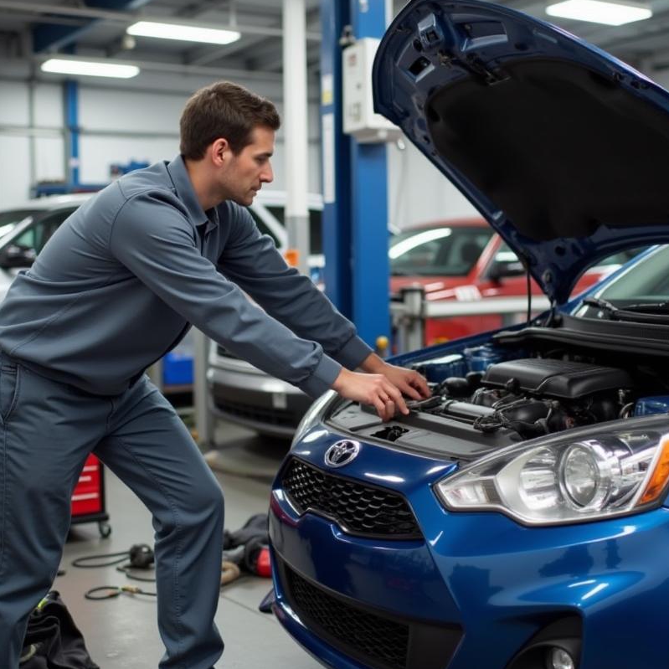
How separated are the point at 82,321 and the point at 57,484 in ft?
1.28

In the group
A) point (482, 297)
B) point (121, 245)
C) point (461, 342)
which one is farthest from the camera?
point (482, 297)

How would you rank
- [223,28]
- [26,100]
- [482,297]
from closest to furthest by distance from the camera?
[482,297]
[223,28]
[26,100]

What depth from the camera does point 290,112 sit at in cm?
767

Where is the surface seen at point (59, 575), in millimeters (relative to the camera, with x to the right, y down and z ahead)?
(-1084, 949, 4056)

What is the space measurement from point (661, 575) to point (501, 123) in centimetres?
150

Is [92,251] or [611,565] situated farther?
[92,251]

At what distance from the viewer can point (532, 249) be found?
11.0 ft

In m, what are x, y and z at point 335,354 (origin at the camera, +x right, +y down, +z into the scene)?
(0.00, 0.06, 2.98)

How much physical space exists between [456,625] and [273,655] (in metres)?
1.32

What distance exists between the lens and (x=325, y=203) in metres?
6.46

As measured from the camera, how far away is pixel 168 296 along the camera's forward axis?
7.82 ft

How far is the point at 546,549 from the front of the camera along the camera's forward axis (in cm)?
198

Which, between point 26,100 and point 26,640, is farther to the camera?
point 26,100

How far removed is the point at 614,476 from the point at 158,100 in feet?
54.1

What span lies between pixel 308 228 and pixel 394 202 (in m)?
11.4

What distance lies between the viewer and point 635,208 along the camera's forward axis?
9.74 ft

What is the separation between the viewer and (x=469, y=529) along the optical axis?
207 centimetres

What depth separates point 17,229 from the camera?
6.70 meters

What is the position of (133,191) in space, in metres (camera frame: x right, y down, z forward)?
(-0.48, -0.34, 2.45)

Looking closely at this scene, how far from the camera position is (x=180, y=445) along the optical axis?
2.69 meters

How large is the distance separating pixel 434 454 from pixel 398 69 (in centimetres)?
122

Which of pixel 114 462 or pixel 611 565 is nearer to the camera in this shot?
pixel 611 565
